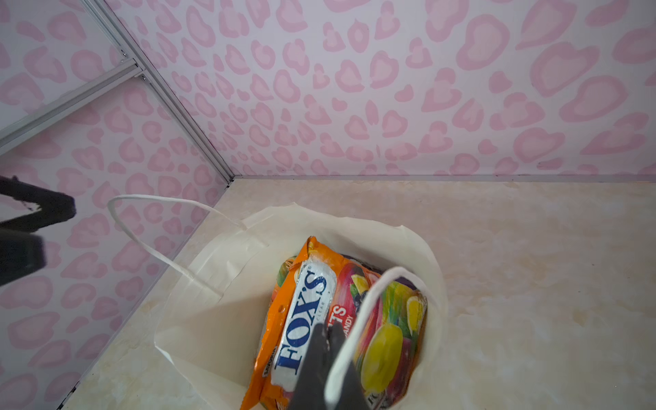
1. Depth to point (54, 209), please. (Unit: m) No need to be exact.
It's about 0.17 m away.
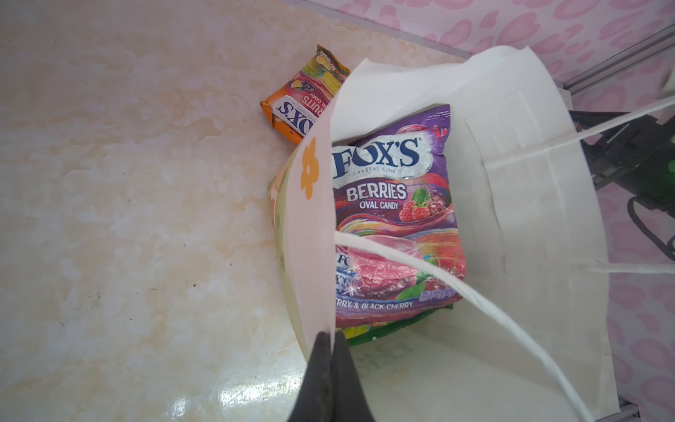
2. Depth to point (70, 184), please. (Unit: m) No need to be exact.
It's about 0.26 m away.
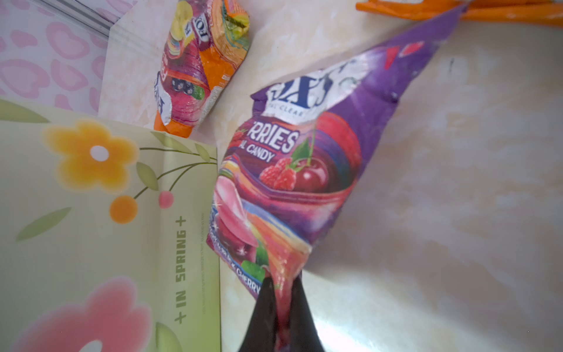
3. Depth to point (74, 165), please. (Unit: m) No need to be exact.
It's about 0.10 m away.
